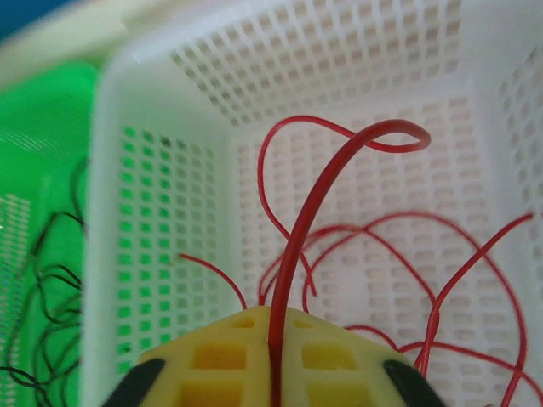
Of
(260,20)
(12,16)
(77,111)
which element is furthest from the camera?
(77,111)

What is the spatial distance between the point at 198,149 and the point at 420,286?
18.1 centimetres

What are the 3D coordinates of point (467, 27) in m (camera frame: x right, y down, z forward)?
(0.106, -0.095, 0.180)

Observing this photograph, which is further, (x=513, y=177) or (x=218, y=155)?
(x=218, y=155)

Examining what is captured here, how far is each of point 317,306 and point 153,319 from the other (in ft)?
0.36

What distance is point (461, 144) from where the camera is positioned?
208 millimetres

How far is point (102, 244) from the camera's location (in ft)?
0.65

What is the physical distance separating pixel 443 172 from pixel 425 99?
0.05 meters

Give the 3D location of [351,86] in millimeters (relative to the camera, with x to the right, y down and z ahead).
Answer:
(54, -80, 229)

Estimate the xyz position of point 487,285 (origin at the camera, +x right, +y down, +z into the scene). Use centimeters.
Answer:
(12.4, 4.8, 19.2)

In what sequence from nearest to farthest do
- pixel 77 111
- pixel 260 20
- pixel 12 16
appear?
pixel 260 20 < pixel 12 16 < pixel 77 111

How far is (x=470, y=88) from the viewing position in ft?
0.68

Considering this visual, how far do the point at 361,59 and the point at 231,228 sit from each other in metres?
0.15

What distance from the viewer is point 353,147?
0.08 meters

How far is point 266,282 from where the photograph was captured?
25.0 cm

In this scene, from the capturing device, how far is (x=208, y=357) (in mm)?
72

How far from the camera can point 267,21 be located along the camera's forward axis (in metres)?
0.18

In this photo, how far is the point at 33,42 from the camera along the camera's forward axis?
23.1cm

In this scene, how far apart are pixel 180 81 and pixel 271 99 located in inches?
2.58

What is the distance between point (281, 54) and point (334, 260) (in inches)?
5.47

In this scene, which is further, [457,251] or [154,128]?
[154,128]

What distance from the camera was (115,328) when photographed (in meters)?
0.19

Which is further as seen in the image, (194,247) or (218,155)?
(218,155)
